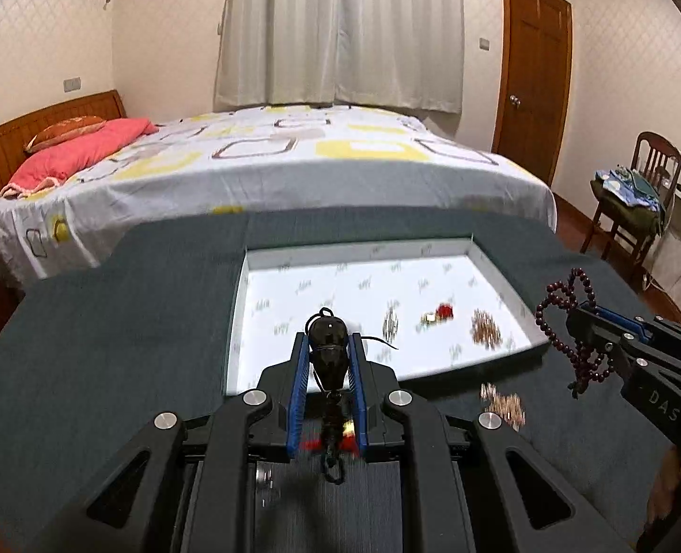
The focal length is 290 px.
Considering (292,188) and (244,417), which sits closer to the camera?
(244,417)

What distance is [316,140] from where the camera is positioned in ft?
2.464

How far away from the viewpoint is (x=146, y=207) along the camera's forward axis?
1.833ft

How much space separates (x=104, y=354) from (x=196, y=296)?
0.469 ft

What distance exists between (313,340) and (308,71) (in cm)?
192.3

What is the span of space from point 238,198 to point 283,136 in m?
0.369

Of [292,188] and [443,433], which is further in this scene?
[292,188]

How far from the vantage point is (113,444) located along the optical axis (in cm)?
17.0

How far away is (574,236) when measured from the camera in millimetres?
1734

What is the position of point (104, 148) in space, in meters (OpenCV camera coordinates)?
(-1.047, -0.570, 0.885)

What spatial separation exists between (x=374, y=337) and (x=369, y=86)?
183.2 cm

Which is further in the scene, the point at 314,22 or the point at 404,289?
the point at 314,22

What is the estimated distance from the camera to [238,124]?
3.625 ft

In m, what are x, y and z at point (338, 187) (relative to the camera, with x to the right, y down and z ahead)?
(-0.004, -0.184, 0.587)

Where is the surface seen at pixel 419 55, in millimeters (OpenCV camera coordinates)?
(538, -1447, 1457)

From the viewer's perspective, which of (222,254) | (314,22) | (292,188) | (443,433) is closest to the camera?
(443,433)

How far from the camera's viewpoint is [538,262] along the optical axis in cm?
42.1

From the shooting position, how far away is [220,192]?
57.1 cm

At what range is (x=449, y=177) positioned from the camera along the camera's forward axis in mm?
593

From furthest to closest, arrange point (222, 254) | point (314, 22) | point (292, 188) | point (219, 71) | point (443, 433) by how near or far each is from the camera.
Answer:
point (219, 71), point (314, 22), point (292, 188), point (222, 254), point (443, 433)

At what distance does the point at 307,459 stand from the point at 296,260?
0.827ft

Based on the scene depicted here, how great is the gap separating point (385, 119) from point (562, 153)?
2040mm

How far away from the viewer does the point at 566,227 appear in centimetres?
184.6
